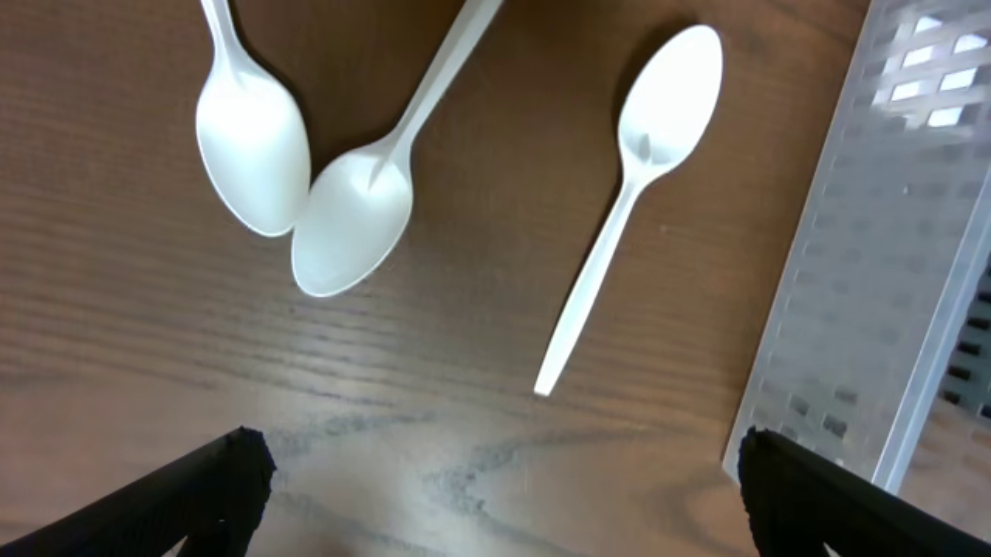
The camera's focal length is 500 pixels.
Input: Would moving the gripper 30 centimetres in its pointing direction leave it still before the smooth white handle at (582, 294)? Write 1 for yes and 0 for no.
Output: 0
Input: How big is the gap between the gripper tips and the white spoon at (669, 107)? No need to be exact. Say it as you would aloud.
Output: seventeen centimetres
Input: The smooth white handle at (582, 294) — left of the gripper or not? Write 1 for yes and 0 for no.
Output: 0
